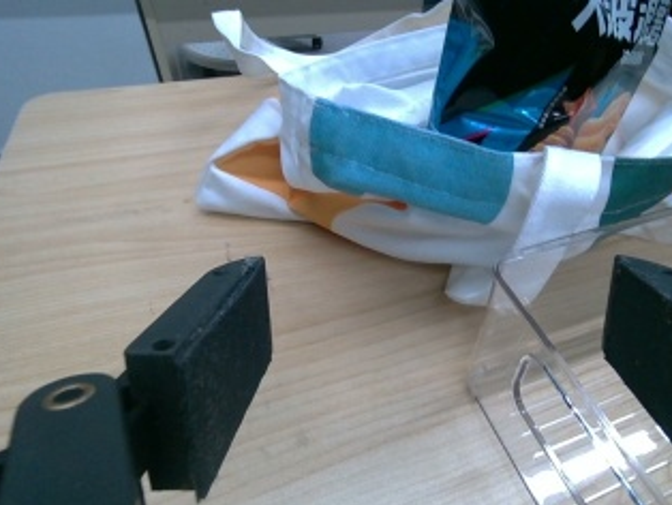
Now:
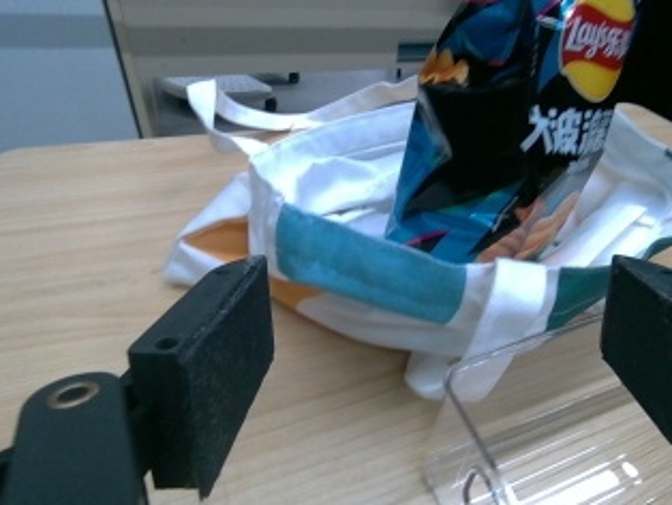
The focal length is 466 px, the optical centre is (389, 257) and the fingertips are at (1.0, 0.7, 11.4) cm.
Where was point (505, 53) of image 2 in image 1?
out of view
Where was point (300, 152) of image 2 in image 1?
[330, 77]
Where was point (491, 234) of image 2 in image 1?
[537, 130]
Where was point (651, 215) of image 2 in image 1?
out of view
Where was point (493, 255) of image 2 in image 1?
[541, 148]
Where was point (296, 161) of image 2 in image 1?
[326, 84]
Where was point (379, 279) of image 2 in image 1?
[420, 173]
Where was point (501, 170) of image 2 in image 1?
[548, 58]
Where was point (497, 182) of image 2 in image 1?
[543, 72]
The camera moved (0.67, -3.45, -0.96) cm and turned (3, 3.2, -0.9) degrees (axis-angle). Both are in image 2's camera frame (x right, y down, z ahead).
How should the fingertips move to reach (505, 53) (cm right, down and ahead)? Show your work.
Match in image 1: out of view, so can't triangulate
Estimated depth ≈ 21.2 cm
Right of the camera = (x - centre x) · depth / focal length = (505 - 389) · 21.2 / 466 = 5.3 cm
Down from the camera = (y - centre y) · depth / focal length = (53 - 257) · 21.2 / 466 = -9.3 cm
Offset = (right, down, depth) - fingertips = (5.3, -9.3, 21.2) - (1.0, 0.7, 11.4) = (4.3, -10.0, 9.8) cm
Is that point where the fingertips would close? no
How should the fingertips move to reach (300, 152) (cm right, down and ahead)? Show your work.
Match in image 1: (330, 77)
Lens distortion: small
Without the rotation = (330, 77) rotated by (-3, -3.2, 0.9) degrees = (307, 102)
Parallax in y = 102 - 152 = -50 px
Pixels from centre = 102 - 257 = -155 px
Depth = (focal length · move down - pixels from centre · move ahead) / parallax = (466 · (-3.45) - (-155) · (-0.96)) / (-50) = (-1607.7 - 148.8) / (-50) = -1756.5 / (-50) = 35.1 cm
Right of the camera = (x - centre x) · depth / focal length = (300 - 389) · 35.1 / 466 = -6.7 cm
Down from the camera = (y - centre y) · depth / focal length = (152 - 257) · 35.1 / 466 = -7.9 cm
Offset = (right, down, depth) - fingertips = (-6.7, -7.9, 35.1) - (1.0, 0.7, 11.4) = (-7.7, -8.6, 23.7) cm
Is that point where the fingertips would close? no
